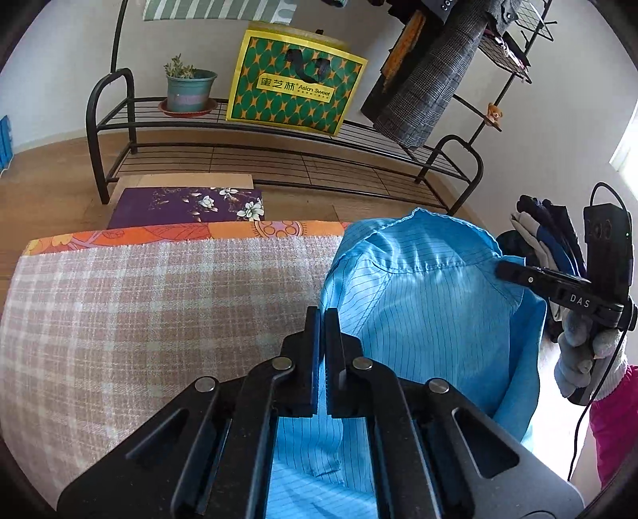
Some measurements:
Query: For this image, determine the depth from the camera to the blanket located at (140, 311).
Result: around 16.9 centimetres
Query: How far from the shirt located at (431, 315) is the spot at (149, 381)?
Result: around 23.0 centimetres
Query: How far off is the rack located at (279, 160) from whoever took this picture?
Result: around 91.6 centimetres
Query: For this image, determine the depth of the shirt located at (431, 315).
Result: around 17.5 centimetres
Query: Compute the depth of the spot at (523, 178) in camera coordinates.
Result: around 97.8 centimetres
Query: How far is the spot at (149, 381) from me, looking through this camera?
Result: around 13.8 centimetres
